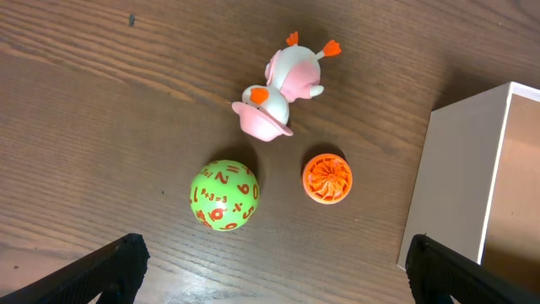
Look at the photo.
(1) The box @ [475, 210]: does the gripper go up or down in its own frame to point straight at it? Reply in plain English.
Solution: To aim directly at the box @ [475, 210], the end effector must shift, in its own frame, down.
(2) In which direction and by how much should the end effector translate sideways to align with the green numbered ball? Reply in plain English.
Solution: That's 4.0 cm left.
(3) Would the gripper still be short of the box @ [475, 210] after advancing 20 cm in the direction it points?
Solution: no
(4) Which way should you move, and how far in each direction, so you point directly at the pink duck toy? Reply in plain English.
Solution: 2.1 cm right and 2.8 cm up to line up with the pink duck toy.
